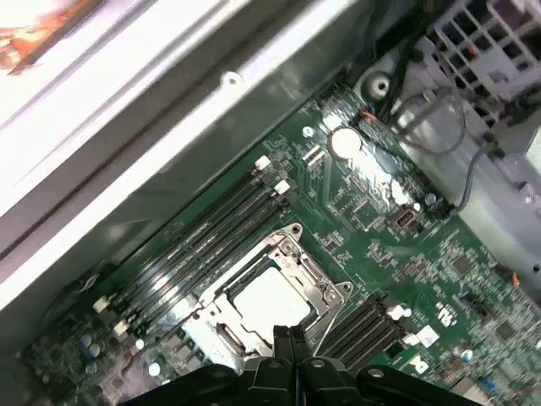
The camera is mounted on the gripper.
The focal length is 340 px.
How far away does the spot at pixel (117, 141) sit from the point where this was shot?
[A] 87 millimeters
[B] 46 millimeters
A
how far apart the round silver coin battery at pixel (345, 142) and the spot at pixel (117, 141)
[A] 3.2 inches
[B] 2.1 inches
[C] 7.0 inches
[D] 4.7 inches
C
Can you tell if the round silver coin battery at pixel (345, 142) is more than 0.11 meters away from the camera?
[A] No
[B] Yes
B
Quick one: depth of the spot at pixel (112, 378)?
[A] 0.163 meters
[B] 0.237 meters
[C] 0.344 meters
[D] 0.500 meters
B
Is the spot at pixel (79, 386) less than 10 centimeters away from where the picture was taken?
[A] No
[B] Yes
A
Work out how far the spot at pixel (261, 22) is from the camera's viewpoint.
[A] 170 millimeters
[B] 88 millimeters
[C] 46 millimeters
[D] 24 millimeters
B
